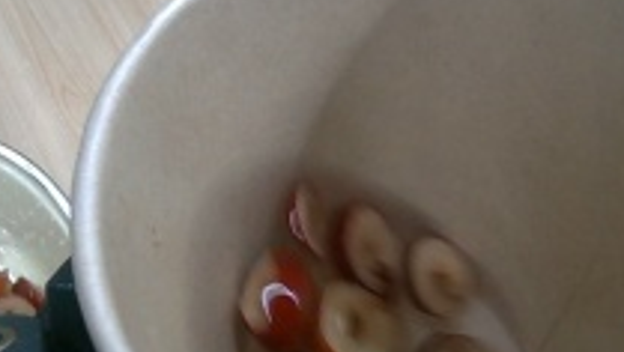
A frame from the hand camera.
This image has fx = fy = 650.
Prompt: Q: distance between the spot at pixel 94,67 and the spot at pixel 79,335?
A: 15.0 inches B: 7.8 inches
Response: A

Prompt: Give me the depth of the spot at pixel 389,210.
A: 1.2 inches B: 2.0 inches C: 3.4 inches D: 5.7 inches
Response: D

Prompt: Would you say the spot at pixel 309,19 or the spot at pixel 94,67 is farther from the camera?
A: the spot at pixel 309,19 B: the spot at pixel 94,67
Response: B

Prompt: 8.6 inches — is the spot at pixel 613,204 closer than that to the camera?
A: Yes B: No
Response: A

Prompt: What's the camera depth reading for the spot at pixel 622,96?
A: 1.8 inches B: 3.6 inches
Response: B

